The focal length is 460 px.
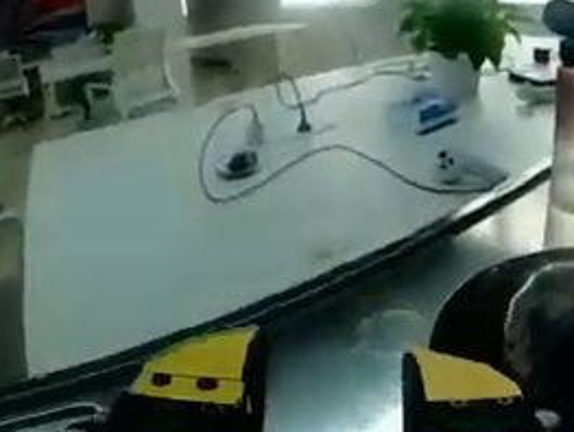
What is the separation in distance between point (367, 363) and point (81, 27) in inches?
230.88

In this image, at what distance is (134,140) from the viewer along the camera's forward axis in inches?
46.53

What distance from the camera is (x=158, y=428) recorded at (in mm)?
72

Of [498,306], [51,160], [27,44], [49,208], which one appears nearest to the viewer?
[498,306]

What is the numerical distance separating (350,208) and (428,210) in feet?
0.39

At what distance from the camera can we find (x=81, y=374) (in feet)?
1.20

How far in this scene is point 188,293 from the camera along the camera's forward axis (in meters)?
0.56

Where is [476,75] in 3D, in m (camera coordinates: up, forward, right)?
(0.372, 1.139, 0.517)

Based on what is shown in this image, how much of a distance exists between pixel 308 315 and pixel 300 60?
3.84 meters

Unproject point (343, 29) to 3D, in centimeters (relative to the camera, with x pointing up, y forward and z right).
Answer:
(176.9, 412.5, 53.2)

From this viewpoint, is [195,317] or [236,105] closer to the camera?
[195,317]

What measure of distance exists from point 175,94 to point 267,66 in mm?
1312

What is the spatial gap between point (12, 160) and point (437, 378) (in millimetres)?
4349

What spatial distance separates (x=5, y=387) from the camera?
1.132 feet

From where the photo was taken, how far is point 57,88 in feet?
11.62

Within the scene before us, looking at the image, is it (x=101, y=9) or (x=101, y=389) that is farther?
(x=101, y=9)

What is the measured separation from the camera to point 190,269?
60.8 centimetres

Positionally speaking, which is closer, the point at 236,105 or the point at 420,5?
the point at 420,5

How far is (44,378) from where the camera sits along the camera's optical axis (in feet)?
1.17

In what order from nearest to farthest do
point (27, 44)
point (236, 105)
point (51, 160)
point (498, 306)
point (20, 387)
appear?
point (498, 306)
point (20, 387)
point (51, 160)
point (236, 105)
point (27, 44)

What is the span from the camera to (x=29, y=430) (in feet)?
1.05

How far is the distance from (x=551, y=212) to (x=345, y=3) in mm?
4000

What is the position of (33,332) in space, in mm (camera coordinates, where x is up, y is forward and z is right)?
(-156, 498, -311)
